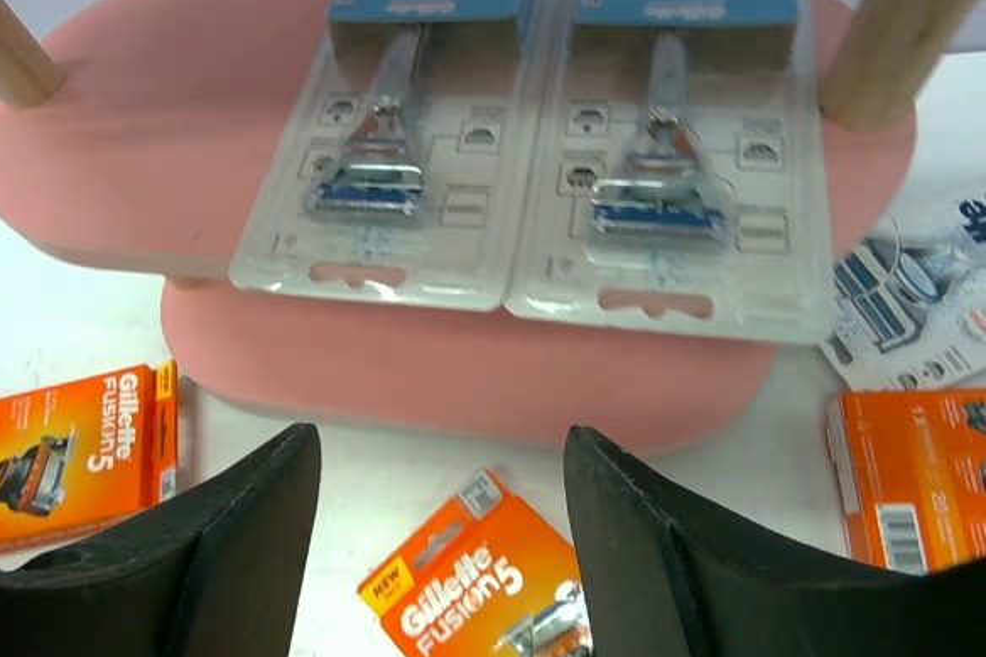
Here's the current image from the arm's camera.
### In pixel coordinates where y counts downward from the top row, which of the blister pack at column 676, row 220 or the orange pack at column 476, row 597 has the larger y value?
the orange pack

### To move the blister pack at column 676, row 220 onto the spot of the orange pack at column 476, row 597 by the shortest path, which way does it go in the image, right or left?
left

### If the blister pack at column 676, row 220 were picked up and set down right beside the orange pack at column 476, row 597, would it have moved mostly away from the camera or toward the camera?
away from the camera

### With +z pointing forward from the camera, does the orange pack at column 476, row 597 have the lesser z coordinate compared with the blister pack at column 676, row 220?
no

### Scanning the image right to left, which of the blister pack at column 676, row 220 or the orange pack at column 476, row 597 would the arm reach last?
the orange pack

